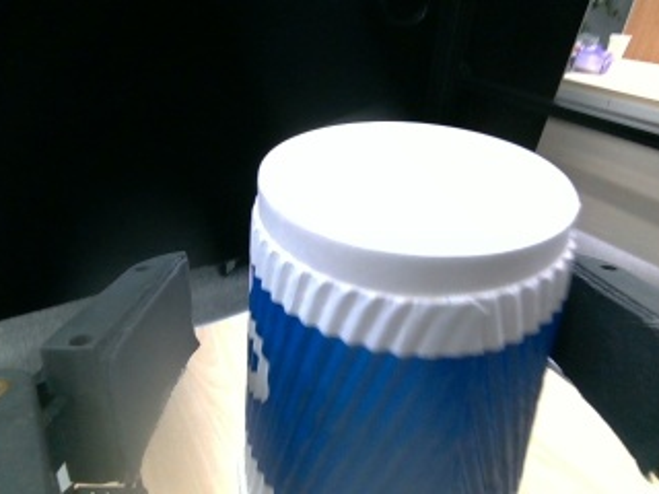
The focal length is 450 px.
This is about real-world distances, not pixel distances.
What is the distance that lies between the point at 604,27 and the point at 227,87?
3.719 meters

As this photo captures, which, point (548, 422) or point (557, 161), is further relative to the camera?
point (557, 161)

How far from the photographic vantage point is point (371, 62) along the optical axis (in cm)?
111.9

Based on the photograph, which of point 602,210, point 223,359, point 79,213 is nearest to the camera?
point 223,359

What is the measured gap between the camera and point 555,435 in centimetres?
46.2

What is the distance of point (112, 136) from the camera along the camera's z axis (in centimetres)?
85.5

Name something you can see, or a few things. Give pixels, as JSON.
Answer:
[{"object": "blue cup", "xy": [406, 392]}]

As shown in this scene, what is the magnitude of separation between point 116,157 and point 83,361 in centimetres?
91.9

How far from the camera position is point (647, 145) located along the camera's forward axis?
101.9 centimetres

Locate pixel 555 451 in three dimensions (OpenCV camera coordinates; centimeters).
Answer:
(22.5, 20.5, 44.6)

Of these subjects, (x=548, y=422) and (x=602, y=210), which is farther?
(x=602, y=210)

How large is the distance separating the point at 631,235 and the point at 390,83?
937mm

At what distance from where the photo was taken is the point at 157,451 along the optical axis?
1.443ft

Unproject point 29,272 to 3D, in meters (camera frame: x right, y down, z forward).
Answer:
(-0.593, 0.051, 0.876)

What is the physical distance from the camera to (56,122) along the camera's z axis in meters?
0.793

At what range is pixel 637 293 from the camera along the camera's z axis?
0.253 ft

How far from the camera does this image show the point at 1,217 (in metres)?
0.809

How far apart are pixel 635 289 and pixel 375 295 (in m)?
0.050
